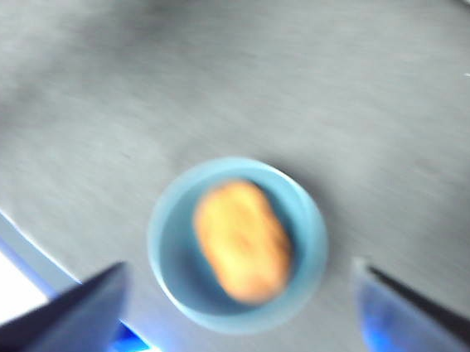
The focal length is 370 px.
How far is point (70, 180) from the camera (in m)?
0.35
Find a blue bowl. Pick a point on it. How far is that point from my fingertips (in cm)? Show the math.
Where the fingertips would meet: at (247, 269), depth ≈ 13.4 cm
Blue bowl: at (185, 275), depth ≈ 28.4 cm
Forward = object depth − fingertip depth = 28.4 − 13.4 = 15.0 cm
Right of the fingertips ≈ -4.7 cm
Down from the fingertips ≈ 3.3 cm
Distance = √(forward² + right² + down²) = √(15.0² + (-4.7)² + 3.3²) = 16.1 cm
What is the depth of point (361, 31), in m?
0.34
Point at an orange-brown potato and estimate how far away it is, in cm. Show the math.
Position in the image: (244, 240)
Opposite edges: (215, 188), (273, 297)
Size in pixels = √((273 − 215)² + (297 − 188)²) = 123 px
Physical size ≈ 8.9 cm
Depth = focal length × physical size / size in pixels = 370 × 8.9 / 123 = 26.8 cm
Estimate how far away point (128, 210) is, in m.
0.33
